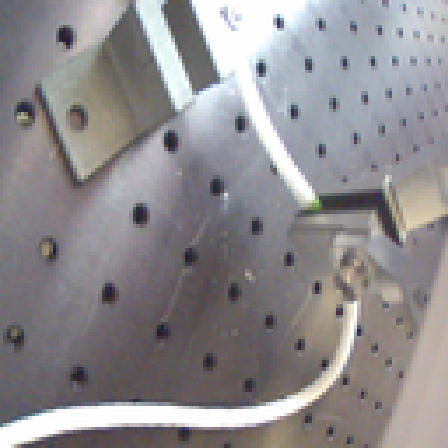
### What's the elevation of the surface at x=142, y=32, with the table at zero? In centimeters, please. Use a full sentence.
The surface at x=142, y=32 is 2.7 centimetres above the table.

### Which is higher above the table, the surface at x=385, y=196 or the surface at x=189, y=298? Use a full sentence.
Of the surface at x=385, y=196 and the surface at x=189, y=298, the surface at x=385, y=196 is higher.

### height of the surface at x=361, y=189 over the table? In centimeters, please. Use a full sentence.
The surface at x=361, y=189 is 5.5 centimetres above the table.

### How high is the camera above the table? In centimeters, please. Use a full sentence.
The camera is 12.2 centimetres above the table.

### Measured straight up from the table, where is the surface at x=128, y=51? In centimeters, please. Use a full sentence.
Measured up from the table, the surface at x=128, y=51 is at 1.5 centimetres.

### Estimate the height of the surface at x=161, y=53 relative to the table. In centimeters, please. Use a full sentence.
Measured up from the table, the surface at x=161, y=53 is at 2.9 centimetres.

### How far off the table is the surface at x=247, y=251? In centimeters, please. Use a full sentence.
The surface at x=247, y=251 is 0.0 centimetres above the table.

